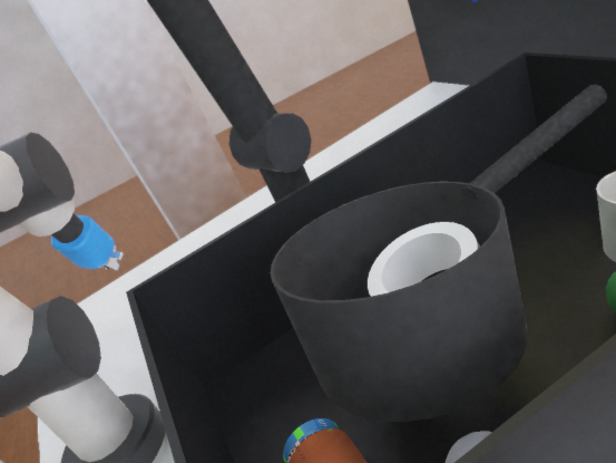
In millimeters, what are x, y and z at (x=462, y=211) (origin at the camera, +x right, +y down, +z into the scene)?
(146, -19, 492)

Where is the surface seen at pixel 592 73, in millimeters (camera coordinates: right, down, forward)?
(341, -190, 623)

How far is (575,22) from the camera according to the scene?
833 millimetres

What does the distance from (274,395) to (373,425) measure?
0.134m

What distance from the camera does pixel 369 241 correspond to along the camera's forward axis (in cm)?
54.7

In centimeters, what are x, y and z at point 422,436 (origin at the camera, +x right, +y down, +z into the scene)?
(10.8, 19.3, 49.1)

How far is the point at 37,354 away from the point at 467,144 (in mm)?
570

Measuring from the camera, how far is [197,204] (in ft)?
6.771

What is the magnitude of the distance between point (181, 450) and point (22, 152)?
410 mm

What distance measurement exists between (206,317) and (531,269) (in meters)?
0.390

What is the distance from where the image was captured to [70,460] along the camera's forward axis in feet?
1.971

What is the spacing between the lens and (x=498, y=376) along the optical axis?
0.398m

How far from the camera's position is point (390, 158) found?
2.183 feet

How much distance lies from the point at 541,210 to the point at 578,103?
227 mm

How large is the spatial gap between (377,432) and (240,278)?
0.778ft

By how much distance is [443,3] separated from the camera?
105.3 cm

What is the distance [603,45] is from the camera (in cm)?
81.4

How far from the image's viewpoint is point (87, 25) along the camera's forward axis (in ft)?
5.580
